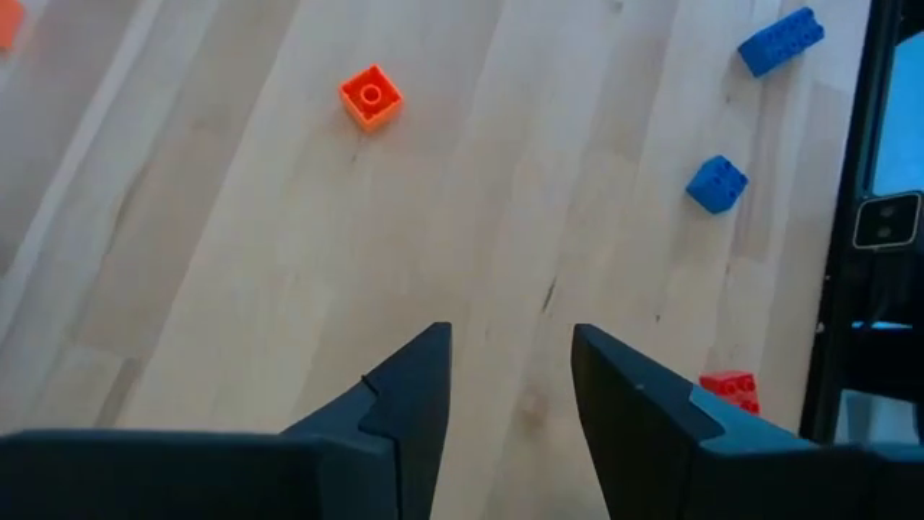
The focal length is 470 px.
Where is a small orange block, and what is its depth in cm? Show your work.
Position in the image: (370, 94)
Edge pixels: (356, 76), (386, 120)
Size in pixels = √((386 - 356)² + (120 - 76)²) = 53 px
Actual size ≈ 3.5 cm
Depth = focal length × actual size / size in pixels = 470 × 3.5 / 53 = 31.0 cm
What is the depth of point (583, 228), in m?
0.360
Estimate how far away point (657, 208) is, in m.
0.375
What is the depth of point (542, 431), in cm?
33.5
